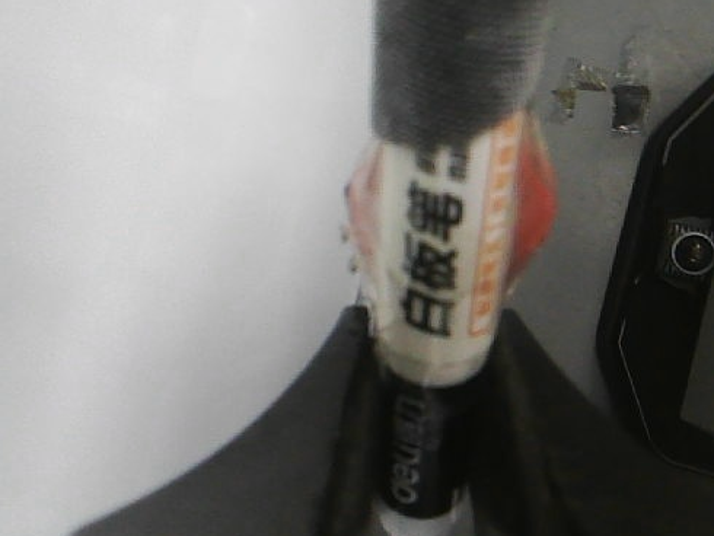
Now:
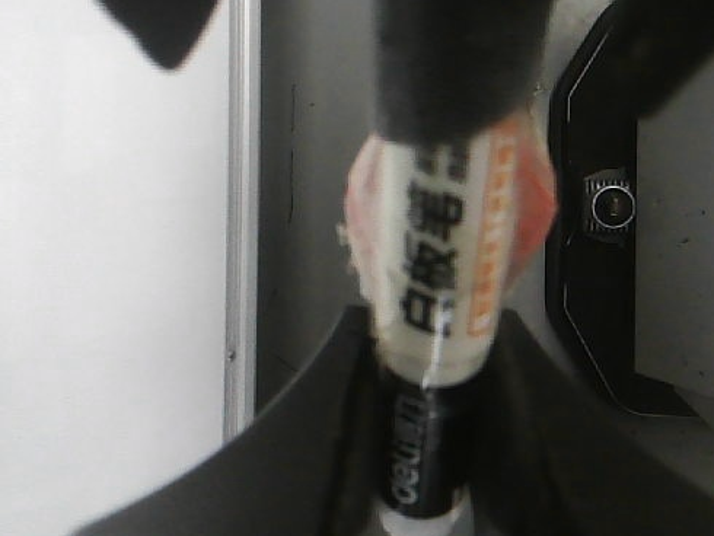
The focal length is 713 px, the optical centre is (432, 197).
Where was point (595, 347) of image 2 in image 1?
[641, 387]
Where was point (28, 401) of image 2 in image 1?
[218, 244]
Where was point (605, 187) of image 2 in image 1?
[689, 232]
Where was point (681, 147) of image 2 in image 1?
out of view
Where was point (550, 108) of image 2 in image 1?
[644, 149]
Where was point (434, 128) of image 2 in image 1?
moved
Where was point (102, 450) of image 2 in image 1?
[258, 311]
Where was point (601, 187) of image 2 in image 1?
[685, 231]
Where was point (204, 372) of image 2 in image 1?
[346, 272]
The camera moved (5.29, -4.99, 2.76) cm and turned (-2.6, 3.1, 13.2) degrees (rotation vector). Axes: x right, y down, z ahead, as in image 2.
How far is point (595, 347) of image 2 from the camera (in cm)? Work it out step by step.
Match in image 1: (641, 387)
Lens distortion: small
With the camera's turn undone = (641, 387) rotated by (2.6, -3.1, -13.2) degrees = (631, 304)
Disparity in y = 304 - 347 = -43 px
Pixels from centre = 304 - 197 = 107 px
Depth = (focal length × move down - pixels from centre × move ahead) / disparity = (713 × (-4.99) - 107 × 2.76) / (-43) = (-3557.87 - 295.32) / (-43) = -3853.19 / (-43) = 89.6 cm
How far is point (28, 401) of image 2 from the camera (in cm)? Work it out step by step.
Match in image 1: (218, 244)
Lens distortion: small
With the camera's turn undone = (218, 244) rotated by (2.6, -3.1, -13.2) degrees = (189, 265)
Disparity in x = 189 - 28 = 161 px
Pixels from centre = 189 - 432 = -243 px
Depth = (focal length × move right - pixels from centre × move ahead) / disparity = (713 × 5.29 - (-243) × 2.76) / 161 = (3771.77 - (-670.68)) / 161 = 4442.45 / 161 = 27.6 cm
